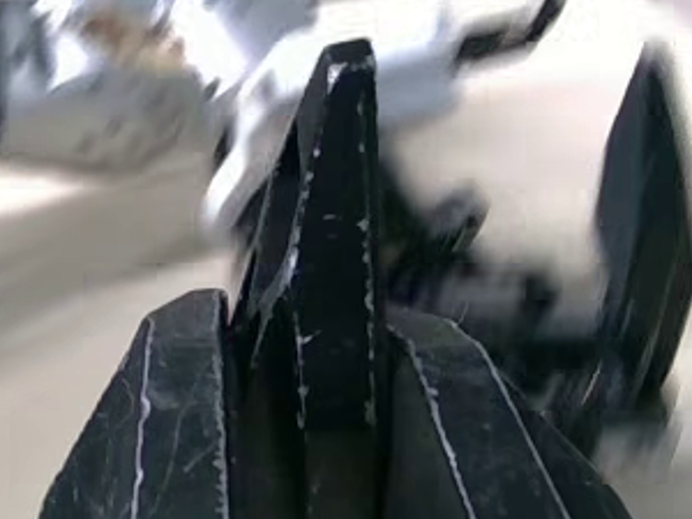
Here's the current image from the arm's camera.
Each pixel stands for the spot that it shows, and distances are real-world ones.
Measured point to point, point column 63, row 35 and point column 633, row 91 are 18 cm apart.
Between point column 98, row 162 and point column 307, row 321, the greater distance from the camera belongs to point column 98, row 162.
Relative to the camera, point column 321, row 469 sits at a depth of 8 cm.
For point column 51, row 51 versus point column 427, row 508, closer to the camera is point column 427, row 508.
distance from point column 98, row 162 to point column 427, row 508 is roughly 25 cm
Checking point column 633, row 91 against point column 63, row 35, the farther from the camera turns out to be point column 63, row 35.
